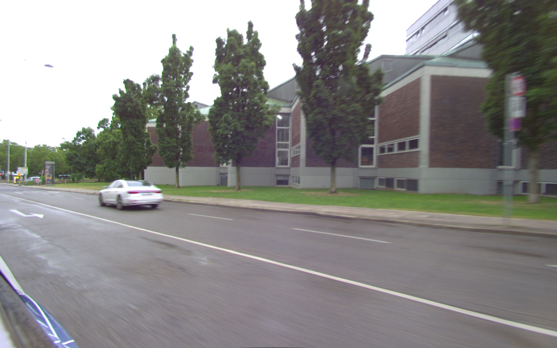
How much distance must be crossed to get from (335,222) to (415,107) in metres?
14.1

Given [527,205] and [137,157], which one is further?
[137,157]

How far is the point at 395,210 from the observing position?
1263 centimetres

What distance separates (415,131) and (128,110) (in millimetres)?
33936

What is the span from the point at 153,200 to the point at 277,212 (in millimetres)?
5736

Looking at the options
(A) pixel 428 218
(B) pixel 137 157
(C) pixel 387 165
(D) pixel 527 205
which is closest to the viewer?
(A) pixel 428 218

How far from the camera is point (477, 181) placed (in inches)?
778

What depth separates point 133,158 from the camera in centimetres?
3828

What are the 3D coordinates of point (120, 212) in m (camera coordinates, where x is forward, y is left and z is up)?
(13.89, 7.39, -1.83)

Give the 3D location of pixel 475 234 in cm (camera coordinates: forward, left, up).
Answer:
(838, -584, -173)

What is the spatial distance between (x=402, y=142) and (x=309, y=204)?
1094cm

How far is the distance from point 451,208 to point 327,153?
8702 millimetres

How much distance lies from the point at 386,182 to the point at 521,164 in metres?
9.56

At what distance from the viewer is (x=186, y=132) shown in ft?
106

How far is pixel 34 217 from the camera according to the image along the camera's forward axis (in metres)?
11.8

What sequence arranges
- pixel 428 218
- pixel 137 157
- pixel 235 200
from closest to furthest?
pixel 428 218
pixel 235 200
pixel 137 157

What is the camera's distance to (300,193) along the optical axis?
2236cm

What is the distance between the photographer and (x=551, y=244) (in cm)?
712

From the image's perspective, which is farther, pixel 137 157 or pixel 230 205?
pixel 137 157

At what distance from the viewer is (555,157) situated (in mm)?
17811

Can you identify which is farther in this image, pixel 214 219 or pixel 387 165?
pixel 387 165

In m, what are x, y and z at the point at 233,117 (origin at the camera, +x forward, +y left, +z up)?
(24.28, 3.36, 4.52)

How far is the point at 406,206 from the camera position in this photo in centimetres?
1330
